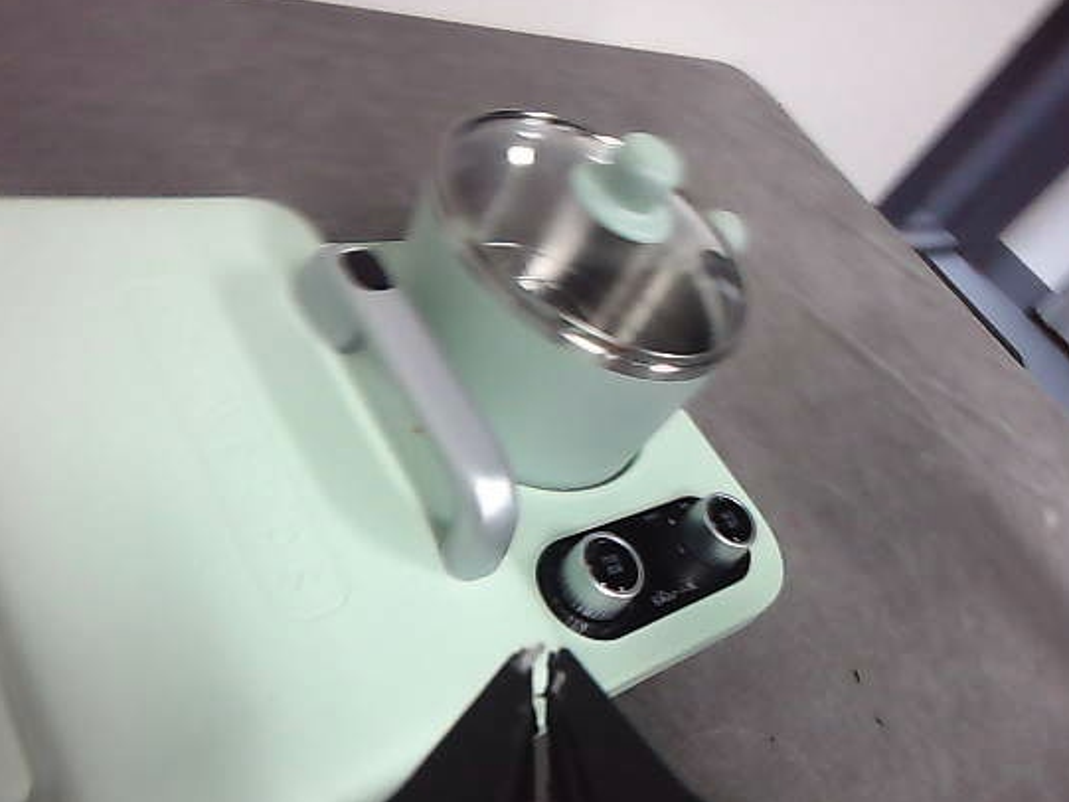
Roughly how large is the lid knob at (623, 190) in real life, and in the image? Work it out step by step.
Real size ≈ 4.3 cm
Edges: (615, 231), (636, 133)
Size in pixels = √((636 - 615)² + (231 - 133)²) = 100 px
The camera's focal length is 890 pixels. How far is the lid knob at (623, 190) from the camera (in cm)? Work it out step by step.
Distance = focal length × real size / size in pixels = 890 × 4.3 / 100 = 38.3 cm
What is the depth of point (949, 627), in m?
0.584
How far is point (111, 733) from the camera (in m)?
0.244
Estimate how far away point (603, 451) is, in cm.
40.6
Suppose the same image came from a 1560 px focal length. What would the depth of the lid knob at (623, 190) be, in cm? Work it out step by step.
Distance = focal length × real size / size in pixels = 1560 × 4.3 / 100 = 67.1 cm
